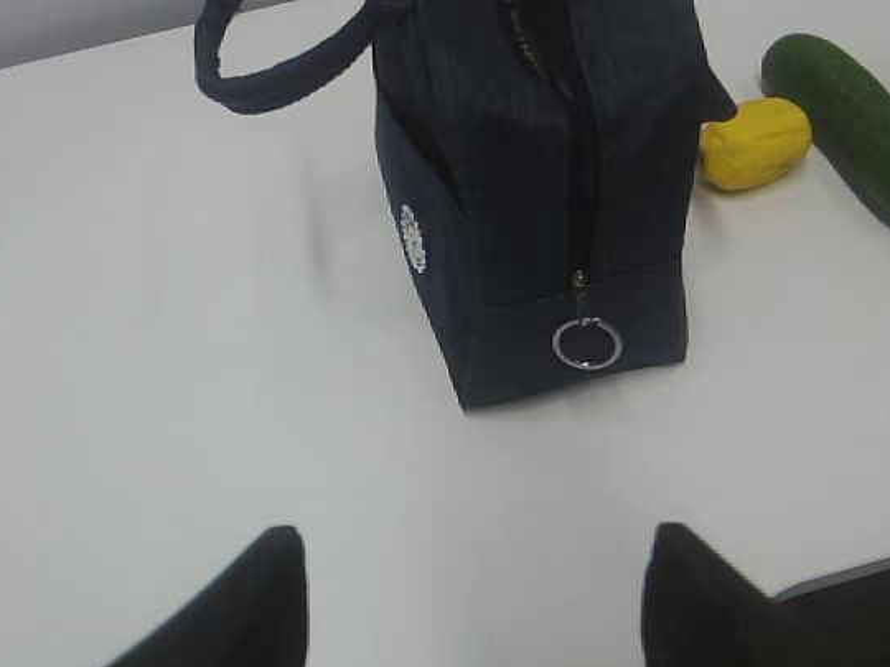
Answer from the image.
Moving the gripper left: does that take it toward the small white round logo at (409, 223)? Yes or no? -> yes
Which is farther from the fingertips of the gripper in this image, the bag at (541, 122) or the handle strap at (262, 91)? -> handle strap
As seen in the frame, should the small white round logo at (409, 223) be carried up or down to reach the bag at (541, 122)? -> up
